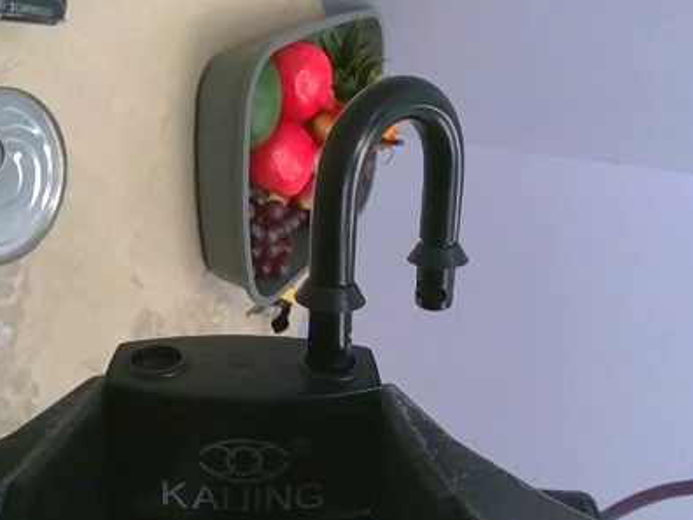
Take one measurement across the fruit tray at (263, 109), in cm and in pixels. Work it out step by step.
Physical size ≈ 24.7 cm
Edge pixels: (216, 273), (311, 23)
Size in pixels = √((311 − 216)² + (273 − 23)²) = 267 px
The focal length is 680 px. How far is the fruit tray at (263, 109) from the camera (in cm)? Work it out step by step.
Distance = focal length × physical size ÷ size in pixels = 680 × 24.7 ÷ 267 = 62.9 cm
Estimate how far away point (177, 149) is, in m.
0.587
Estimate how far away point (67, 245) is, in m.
0.487
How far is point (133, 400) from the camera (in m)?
0.122
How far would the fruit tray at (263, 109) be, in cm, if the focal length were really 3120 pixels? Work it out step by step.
Distance = focal length × physical size ÷ size in pixels = 3120 × 24.7 ÷ 267 = 288.6 cm
